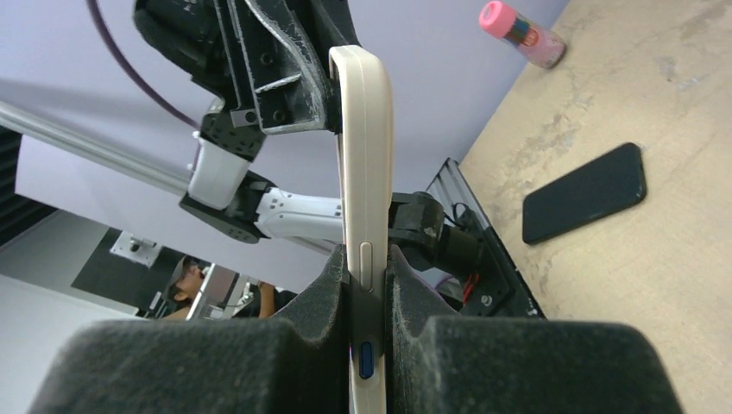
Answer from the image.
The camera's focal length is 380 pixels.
> Camera distance of the point at (669, 60)? [meters] Number only.
0.371
> Say how far the point at (508, 49) is from the point at (202, 71). [meters] Number only.
0.549
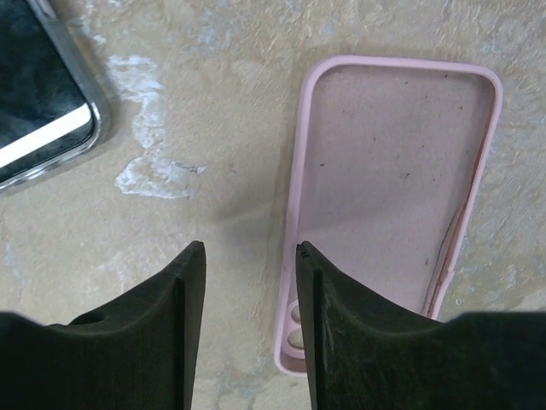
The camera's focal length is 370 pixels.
> Camera distance of the point at (311, 156)? [meters] Number only.
0.156
> Say how far the point at (375, 209) is from the point at (411, 52). [meters] Number only.
0.065
